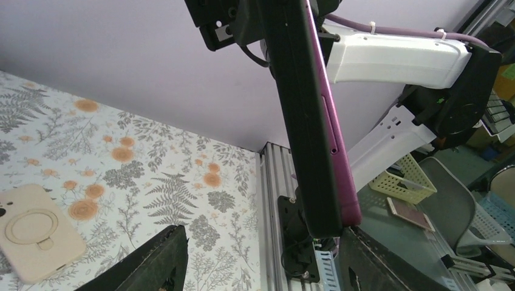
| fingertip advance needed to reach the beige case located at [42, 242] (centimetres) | 19 |
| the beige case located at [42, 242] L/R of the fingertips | left |
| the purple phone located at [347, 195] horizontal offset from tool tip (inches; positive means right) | 1 |
